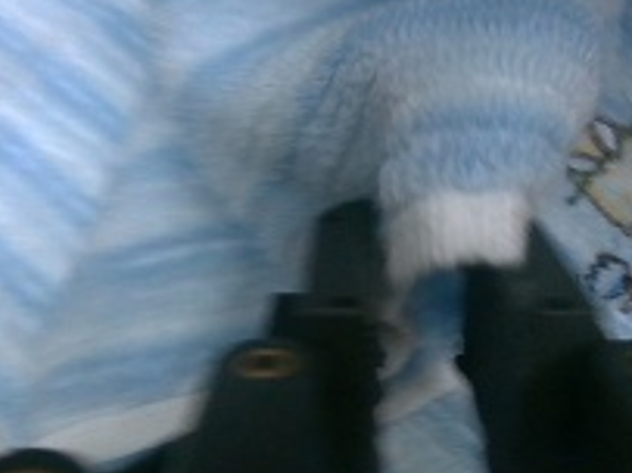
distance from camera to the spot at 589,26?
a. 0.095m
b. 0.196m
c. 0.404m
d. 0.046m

a

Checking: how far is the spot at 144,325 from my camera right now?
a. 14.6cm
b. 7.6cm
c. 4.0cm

a

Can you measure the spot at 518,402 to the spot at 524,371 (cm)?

0.4cm.

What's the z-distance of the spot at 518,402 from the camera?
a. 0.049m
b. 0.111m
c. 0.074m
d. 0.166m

c

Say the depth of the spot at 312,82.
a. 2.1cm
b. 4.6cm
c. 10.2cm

c

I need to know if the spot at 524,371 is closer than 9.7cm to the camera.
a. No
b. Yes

b

